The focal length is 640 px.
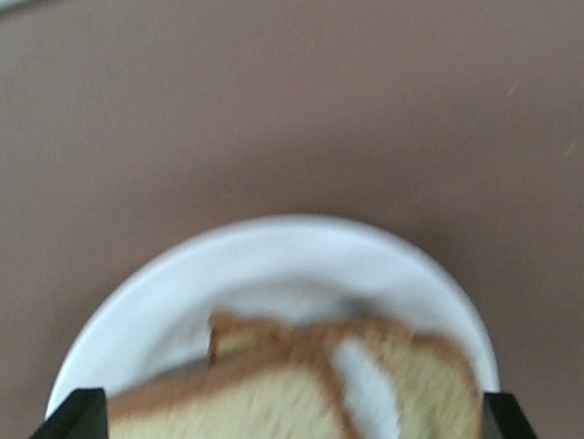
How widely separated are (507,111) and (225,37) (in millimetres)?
155

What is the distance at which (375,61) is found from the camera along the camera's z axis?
32.0cm

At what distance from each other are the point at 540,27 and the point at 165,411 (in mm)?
269

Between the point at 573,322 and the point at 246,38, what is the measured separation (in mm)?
249

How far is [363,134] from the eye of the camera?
0.33m

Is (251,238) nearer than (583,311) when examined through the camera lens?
Yes

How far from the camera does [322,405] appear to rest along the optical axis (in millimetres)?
285

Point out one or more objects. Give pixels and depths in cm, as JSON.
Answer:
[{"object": "plate", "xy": [289, 248], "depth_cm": 30.9}]

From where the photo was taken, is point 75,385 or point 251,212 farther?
point 251,212

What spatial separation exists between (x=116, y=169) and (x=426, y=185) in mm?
159

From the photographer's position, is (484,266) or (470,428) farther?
(484,266)

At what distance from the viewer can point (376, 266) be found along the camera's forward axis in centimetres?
31.5

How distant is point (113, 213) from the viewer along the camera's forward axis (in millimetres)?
317

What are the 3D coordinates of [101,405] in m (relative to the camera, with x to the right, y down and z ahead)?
(-0.044, 0.043, 0.155)

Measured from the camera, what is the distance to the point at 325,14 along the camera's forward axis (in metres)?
0.31

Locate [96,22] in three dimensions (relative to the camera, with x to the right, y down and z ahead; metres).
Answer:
(-0.090, -0.092, 0.297)

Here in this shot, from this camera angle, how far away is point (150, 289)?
0.30 metres

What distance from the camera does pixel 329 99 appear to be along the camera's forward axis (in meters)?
0.32
